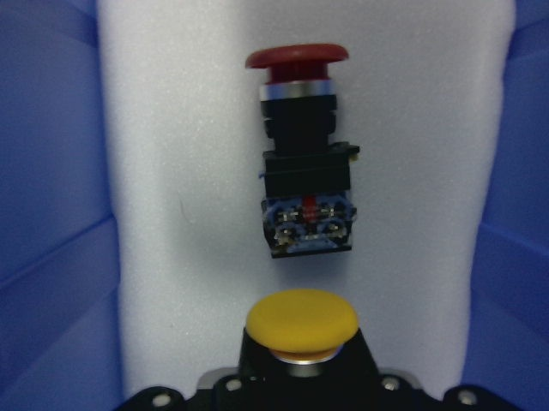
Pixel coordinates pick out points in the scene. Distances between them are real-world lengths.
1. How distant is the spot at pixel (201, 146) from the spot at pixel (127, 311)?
8.7 cm.
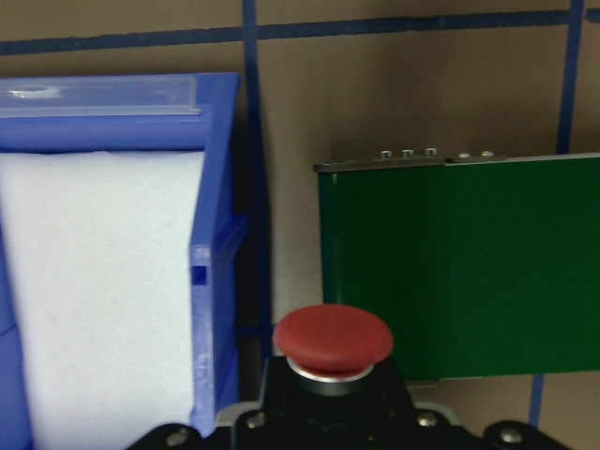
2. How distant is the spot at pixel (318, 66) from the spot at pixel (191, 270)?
19.2 cm.
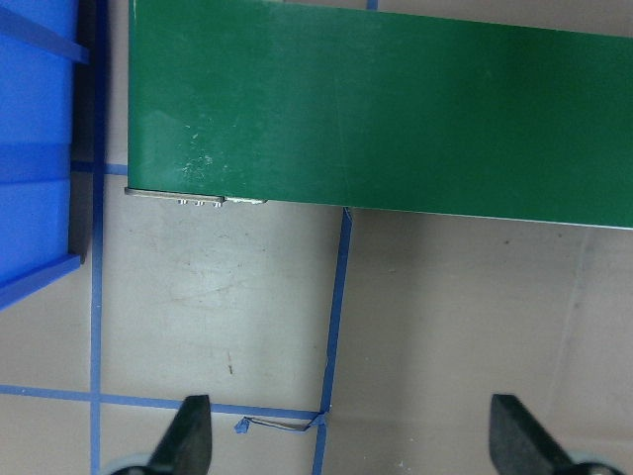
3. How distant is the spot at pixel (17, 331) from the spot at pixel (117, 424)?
14.0 cm.
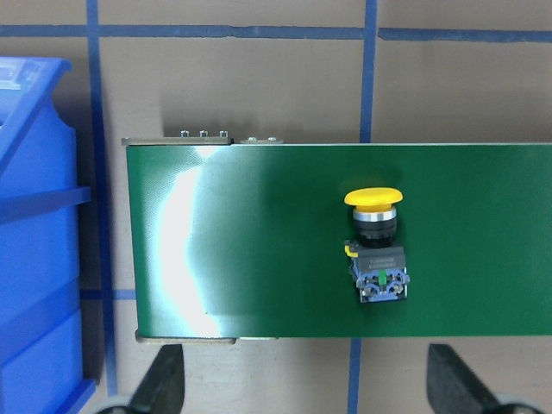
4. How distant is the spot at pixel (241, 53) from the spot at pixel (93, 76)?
13.2 cm.
